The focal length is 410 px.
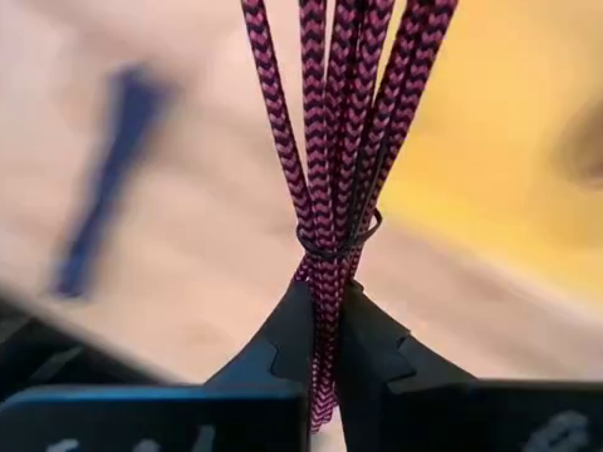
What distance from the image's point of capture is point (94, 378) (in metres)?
0.29

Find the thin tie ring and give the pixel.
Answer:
(338,239)

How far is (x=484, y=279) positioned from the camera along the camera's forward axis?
0.25 metres

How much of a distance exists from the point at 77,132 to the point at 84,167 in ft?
0.07

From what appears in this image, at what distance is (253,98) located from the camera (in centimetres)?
22.4

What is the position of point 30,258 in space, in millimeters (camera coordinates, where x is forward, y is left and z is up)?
(267, 185, -22)

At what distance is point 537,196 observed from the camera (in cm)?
23.2

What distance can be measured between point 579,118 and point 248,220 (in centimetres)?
18.8

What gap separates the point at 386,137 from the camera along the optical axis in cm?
8.2

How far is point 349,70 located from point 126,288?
0.799 ft

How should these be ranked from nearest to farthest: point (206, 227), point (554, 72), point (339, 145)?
1. point (339, 145)
2. point (554, 72)
3. point (206, 227)

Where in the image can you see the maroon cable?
[322, 329]

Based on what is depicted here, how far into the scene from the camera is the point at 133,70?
22.2 cm

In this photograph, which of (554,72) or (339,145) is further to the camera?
(554,72)

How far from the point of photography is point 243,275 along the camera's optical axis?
26.1cm

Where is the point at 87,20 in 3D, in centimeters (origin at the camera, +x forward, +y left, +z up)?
(21.5, 11.7, 11.2)

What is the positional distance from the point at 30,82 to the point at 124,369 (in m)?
0.20

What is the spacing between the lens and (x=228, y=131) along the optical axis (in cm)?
23.0

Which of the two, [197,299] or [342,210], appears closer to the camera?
[342,210]
